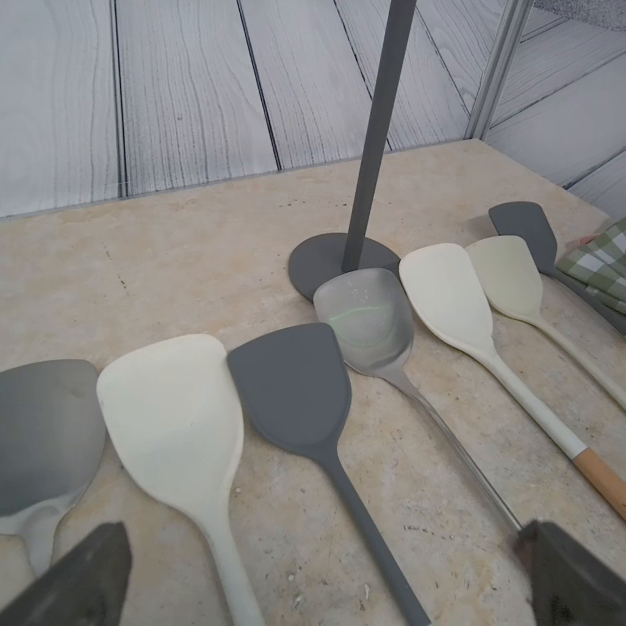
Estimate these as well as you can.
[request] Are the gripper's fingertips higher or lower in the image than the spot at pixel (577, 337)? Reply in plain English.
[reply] In the image, the gripper's fingertips appear lower than the spot at pixel (577, 337).
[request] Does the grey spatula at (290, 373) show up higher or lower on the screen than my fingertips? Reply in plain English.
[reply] In the frame, the grey spatula at (290, 373) appears higher than the fingertips.
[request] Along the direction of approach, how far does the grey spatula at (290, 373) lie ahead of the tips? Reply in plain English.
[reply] That'd be 0.194 meters.
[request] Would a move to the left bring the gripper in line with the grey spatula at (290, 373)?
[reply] Yes
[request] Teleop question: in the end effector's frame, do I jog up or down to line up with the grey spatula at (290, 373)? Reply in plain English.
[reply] Move down.
